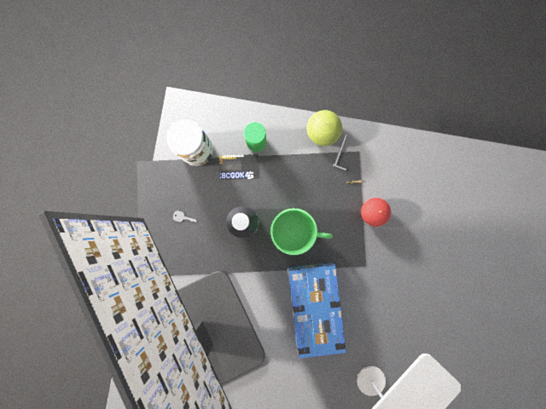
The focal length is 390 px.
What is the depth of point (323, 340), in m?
0.780
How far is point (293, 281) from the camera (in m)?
0.786
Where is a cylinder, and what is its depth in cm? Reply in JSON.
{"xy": [255, 136], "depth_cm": 78.1}
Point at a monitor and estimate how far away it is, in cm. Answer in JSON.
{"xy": [153, 314], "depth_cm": 56.3}
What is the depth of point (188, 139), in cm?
73.7
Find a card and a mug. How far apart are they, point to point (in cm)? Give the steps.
Card: pixel (239, 166), depth ≈ 86.3 cm
Mug: pixel (295, 232), depth ≈ 85.2 cm
Offset across the image ≈ 18.9 cm
Depth offset = 86.3 - 85.2 = 1.1 cm
Distance = √(offset across the image² + depth offset²) = √(18.9² + 1.1²) = 18.9 cm
